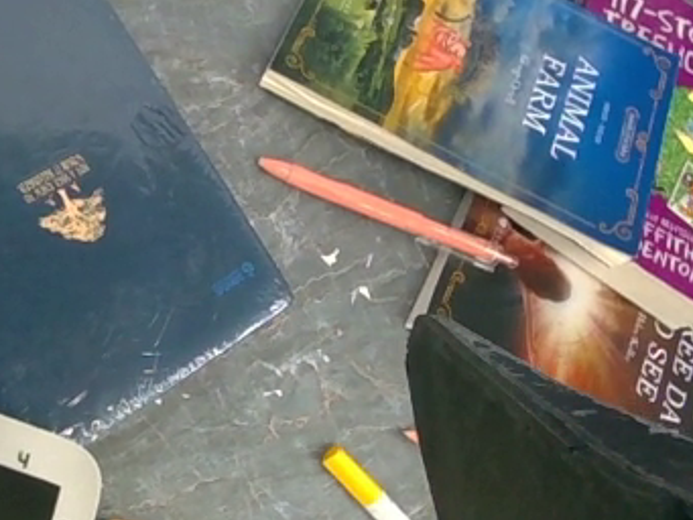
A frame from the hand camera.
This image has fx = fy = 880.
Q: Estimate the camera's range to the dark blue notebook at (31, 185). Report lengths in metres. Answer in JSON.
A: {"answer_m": 0.368}
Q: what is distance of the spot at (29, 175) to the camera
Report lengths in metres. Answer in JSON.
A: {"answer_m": 0.368}
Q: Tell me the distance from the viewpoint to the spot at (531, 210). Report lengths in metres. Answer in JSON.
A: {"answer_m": 0.473}
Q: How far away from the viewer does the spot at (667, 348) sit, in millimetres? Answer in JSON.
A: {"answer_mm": 542}
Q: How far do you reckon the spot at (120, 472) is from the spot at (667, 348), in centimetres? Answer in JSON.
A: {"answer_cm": 32.2}
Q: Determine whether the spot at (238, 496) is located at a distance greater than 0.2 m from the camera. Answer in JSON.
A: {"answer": true}
